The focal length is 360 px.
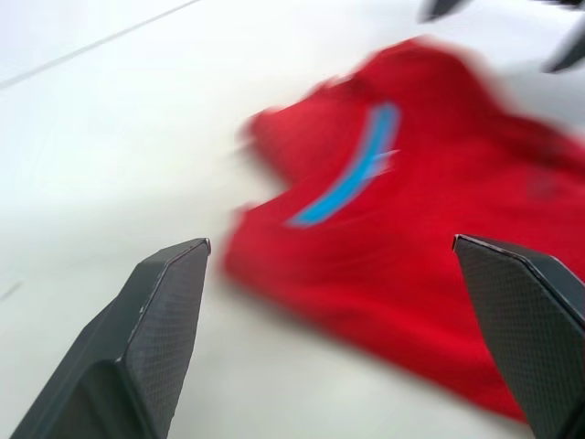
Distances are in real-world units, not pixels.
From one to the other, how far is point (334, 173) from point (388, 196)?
28mm

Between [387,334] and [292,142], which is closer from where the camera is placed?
[387,334]

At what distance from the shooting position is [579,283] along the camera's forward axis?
0.215 feet

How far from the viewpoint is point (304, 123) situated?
0.20m

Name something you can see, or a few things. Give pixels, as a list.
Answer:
- t-shirt [411,230]

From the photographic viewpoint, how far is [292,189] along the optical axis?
0.572ft

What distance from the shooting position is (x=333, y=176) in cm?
17.2

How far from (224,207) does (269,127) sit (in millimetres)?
56

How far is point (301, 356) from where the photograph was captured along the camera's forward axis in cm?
12.7

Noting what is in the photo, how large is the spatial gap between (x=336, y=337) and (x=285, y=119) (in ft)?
0.40

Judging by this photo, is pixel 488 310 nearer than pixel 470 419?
Yes

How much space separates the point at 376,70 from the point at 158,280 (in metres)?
0.19

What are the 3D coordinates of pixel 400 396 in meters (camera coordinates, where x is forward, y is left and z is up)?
(0.125, -0.038, -0.062)

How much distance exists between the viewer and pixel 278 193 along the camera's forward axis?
17.6 centimetres

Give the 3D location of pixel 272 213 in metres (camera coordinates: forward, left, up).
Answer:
(0.164, 0.009, 0.002)

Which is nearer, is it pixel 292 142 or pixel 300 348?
pixel 300 348

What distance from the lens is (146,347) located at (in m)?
0.06

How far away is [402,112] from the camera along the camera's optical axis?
0.20m
